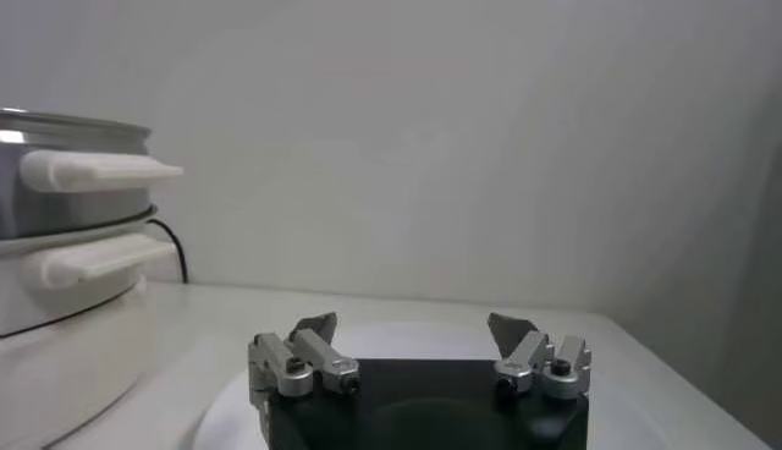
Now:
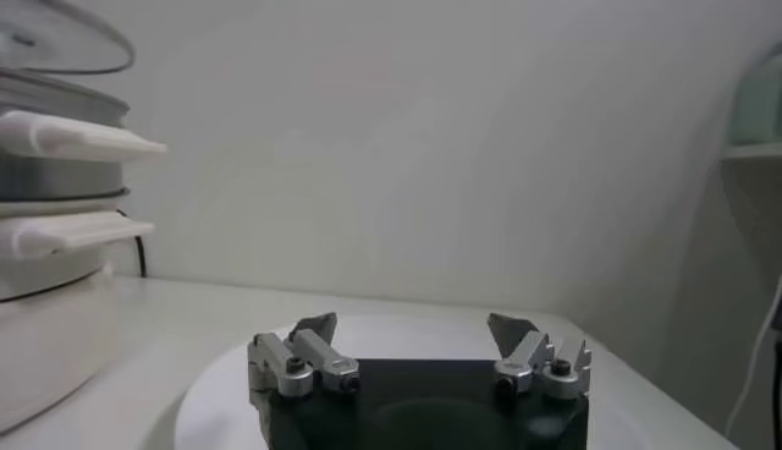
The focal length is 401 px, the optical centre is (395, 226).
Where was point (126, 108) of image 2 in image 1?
[147, 132]
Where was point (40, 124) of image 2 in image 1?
[57, 163]
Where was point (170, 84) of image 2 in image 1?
[198, 97]
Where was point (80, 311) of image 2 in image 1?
[112, 329]
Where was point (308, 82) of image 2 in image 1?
[329, 85]
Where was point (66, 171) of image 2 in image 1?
[89, 201]
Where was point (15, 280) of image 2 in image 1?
[49, 306]
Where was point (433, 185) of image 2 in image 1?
[459, 183]
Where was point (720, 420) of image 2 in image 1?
out of view
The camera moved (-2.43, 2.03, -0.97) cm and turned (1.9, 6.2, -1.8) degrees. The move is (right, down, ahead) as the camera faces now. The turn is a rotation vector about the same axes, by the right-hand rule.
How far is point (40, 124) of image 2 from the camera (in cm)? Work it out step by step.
In image 1: (57, 163)
Lens distortion: small
With the camera's turn undone = (57, 163) rotated by (-1.9, -6.2, 1.8) degrees = (-21, 158)
Disparity in x = -21 - 40 = -61 px
Pixels from centre = -21 - 395 = -416 px
Depth = (focal length × move right - pixels from centre × move ahead) / disparity = (401 × (-2.43) - (-416) × (-0.97)) / (-61) = (-974.43 - 403.52) / (-61) = -1377.95 / (-61) = 22.6 cm
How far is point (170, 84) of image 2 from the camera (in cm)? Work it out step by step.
In image 1: (198, 97)
Lens distortion: small
With the camera's turn undone = (198, 97) rotated by (-1.9, -6.2, 1.8) degrees = (148, 97)
Disparity in x = 148 - 170 = -22 px
Pixels from centre = 148 - 395 = -247 px
Depth = (focal length × move right - pixels from centre × move ahead) / disparity = (401 × (-2.43) - (-247) × (-0.97)) / (-22) = (-974.43 - 239.59) / (-22) = -1214.02 / (-22) = 55.2 cm
